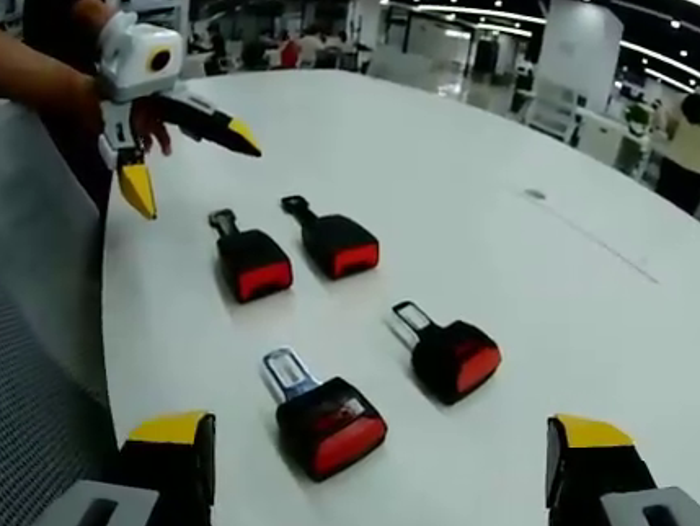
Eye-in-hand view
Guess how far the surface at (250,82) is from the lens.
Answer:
Estimated at 119.6 cm.
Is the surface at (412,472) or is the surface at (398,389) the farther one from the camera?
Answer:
Looks like the surface at (398,389).
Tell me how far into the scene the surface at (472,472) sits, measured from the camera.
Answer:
About 17.6 cm.
